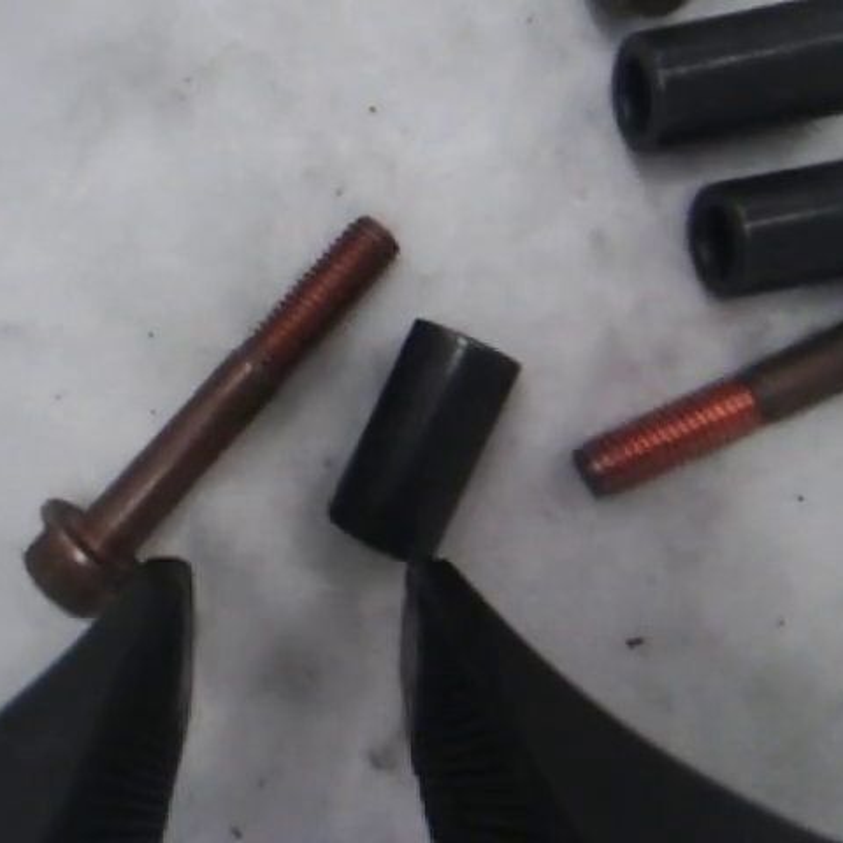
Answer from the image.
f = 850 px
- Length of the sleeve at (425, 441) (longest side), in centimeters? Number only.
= 3.4
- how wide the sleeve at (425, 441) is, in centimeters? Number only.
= 1.7
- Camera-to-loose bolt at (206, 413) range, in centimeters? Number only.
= 13.2
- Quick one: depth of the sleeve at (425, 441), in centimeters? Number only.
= 12.6
